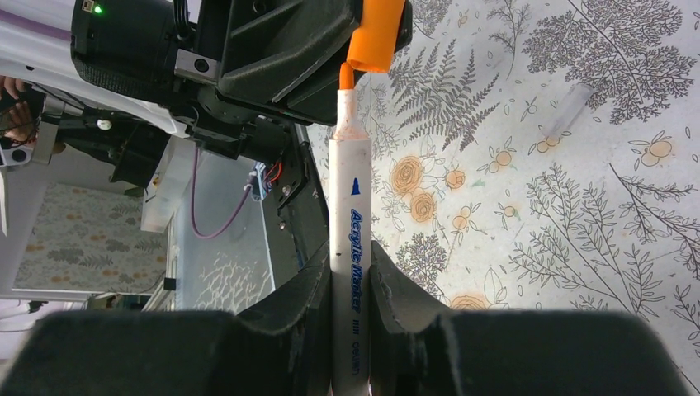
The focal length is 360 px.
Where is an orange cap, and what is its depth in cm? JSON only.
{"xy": [372, 41], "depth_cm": 9.5}
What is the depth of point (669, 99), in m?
0.21
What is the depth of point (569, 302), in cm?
22.1
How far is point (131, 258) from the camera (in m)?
2.14
